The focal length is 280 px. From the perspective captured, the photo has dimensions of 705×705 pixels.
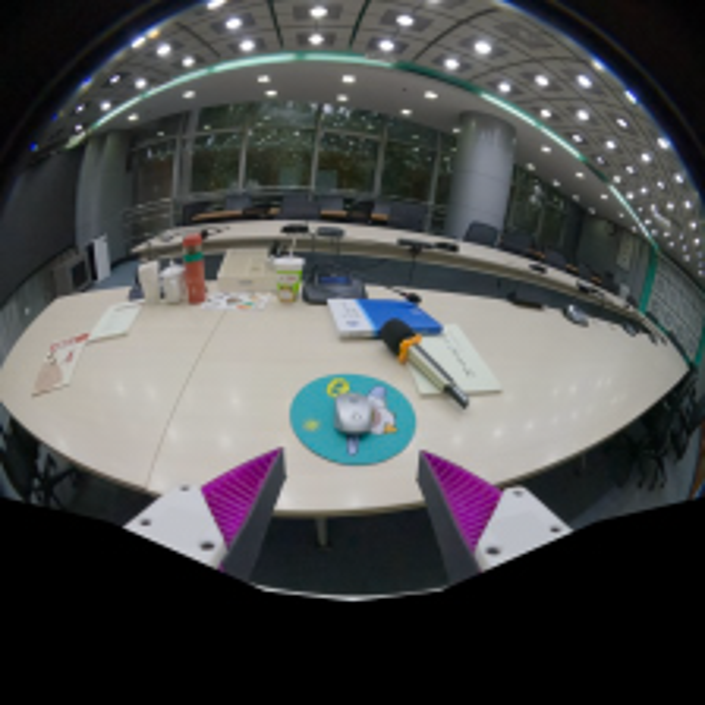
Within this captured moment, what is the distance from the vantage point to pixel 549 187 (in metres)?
4.83

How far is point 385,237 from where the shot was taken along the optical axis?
80.78 inches

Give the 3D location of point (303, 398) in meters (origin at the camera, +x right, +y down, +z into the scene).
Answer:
(-0.090, 0.085, 0.493)

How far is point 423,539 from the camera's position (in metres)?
0.95

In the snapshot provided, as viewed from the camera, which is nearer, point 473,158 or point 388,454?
point 388,454

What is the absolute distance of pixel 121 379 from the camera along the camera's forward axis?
444 mm

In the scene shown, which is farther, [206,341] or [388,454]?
[206,341]

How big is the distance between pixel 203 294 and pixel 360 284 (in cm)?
52.7

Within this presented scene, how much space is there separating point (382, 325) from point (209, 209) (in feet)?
15.92

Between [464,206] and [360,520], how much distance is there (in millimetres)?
4291

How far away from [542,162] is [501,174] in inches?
106.50

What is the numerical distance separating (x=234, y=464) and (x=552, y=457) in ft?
1.87

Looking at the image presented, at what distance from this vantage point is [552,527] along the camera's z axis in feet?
0.20

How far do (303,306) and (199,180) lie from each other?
5.19 meters

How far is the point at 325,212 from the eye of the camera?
136.90 inches

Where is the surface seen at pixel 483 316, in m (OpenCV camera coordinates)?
(0.487, -0.133, 0.947)

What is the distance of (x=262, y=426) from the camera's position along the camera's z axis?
1.404ft

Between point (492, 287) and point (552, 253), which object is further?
point (492, 287)

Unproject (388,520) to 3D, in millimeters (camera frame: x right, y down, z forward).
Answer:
(154, 731, 1021)

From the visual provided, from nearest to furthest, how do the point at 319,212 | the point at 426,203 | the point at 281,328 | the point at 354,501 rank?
1. the point at 354,501
2. the point at 281,328
3. the point at 319,212
4. the point at 426,203

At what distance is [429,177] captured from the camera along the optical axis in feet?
16.20

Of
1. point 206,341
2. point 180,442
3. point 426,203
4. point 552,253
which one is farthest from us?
point 426,203

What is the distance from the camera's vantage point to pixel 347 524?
992mm
